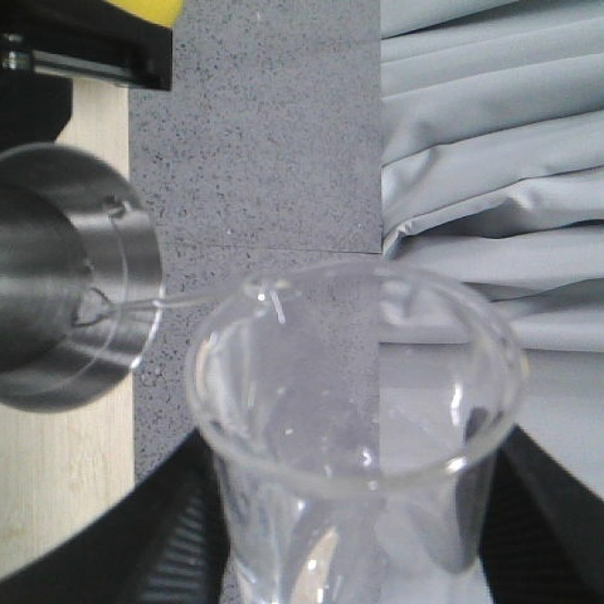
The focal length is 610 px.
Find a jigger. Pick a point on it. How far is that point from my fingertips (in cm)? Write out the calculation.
Where the fingertips would meet: pixel (365, 455), depth ≈ 11.7 cm
Jigger: pixel (53, 232), depth ≈ 12.3 cm
Forward = object depth − fingertip depth = 12.3 − 11.7 = 0.6 cm
Right of the fingertips ≈ -6.2 cm
Down from the fingertips ≈ -4.3 cm
Total distance = √(forward² + right² + down²) = √(0.6² + (-6.2)² + (-4.3)²) = 7.6 cm
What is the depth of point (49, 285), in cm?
12.3
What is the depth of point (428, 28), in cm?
58.5
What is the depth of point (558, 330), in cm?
51.1
